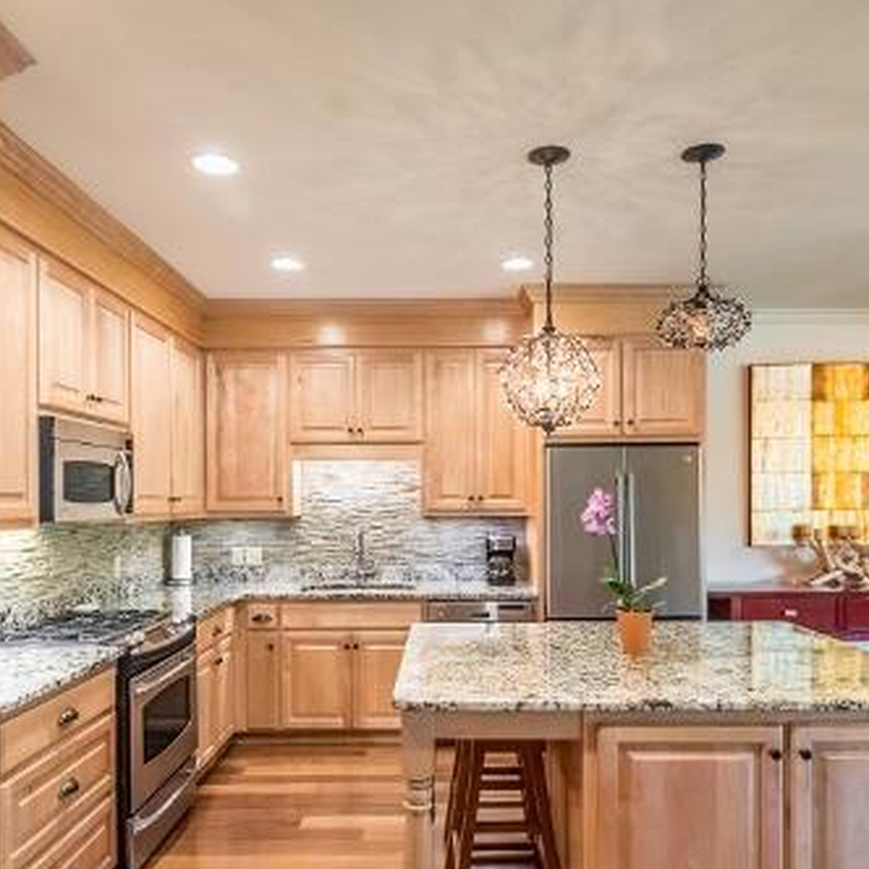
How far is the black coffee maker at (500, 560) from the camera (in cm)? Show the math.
Endpoints: (500, 534), (502, 586)
Real size ≈ 32.5 cm
Size in pixels = √((502 − 500)² + (586 − 534)²) = 52 px
Focal length ≈ 770 px
Depth = focal length × real size ÷ size in pixels = 770 × 32.5 ÷ 52 = 481.2 cm
